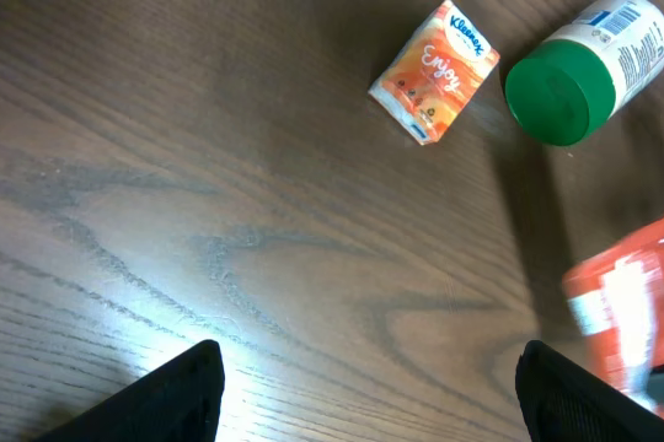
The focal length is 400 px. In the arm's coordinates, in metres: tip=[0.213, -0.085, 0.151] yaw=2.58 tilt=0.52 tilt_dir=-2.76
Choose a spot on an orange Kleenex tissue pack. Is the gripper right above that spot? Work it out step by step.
Orange Kleenex tissue pack: at (423, 90)
Spot straight below the gripper: (284, 264)
Gap right in the picture ~ 0.079 m
Gap up in the picture ~ 0.106 m
Picture right, in the arm's axes = (cos(yaw), sin(yaw)) = (cos(2.58), sin(2.58)) = (-0.846, 0.533)
Picture up, in the arm's axes = (-sin(yaw), cos(yaw)) = (-0.533, -0.846)
Move = gap right * picture right + gap up * picture up = 0.079 * (-0.846, 0.533) + 0.106 * (-0.533, -0.846) = (-0.123, -0.048) m
Target = tip + move = (0.213, -0.085) + (-0.123, -0.048) = (0.090, -0.133) m
Distance to move = sqrt((-0.123)**2 + (-0.048)**2) = 0.132 m
Lined up (within 0.02 m)? 0.132 >= 0.02, so no
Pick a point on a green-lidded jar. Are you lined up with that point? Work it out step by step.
Green-lidded jar: at (604, 55)
Spot straight below the gripper: (284, 264)
Gap right in the picture ~ 0.177 m
Gap up in the picture ~ 0.127 m
Picture right, in the arm's axes = (cos(yaw), sin(yaw)) = (cos(2.58), sin(2.58)) = (-0.846, 0.533)
Picture up, in the arm's axes = (-sin(yaw), cos(yaw)) = (-0.533, -0.846)
Move = gap right * picture right + gap up * picture up = 0.177 * (-0.846, 0.533) + 0.127 * (-0.533, -0.846) = (-0.217, -0.013) m
Target = tip + move = (0.213, -0.085) + (-0.217, -0.013) = (-0.004, -0.098) m
Distance to move = sqrt((-0.217)**2 + (-0.013)**2) = 0.217 m
Lined up (within 0.02 m)? 0.217 >= 0.02, so no
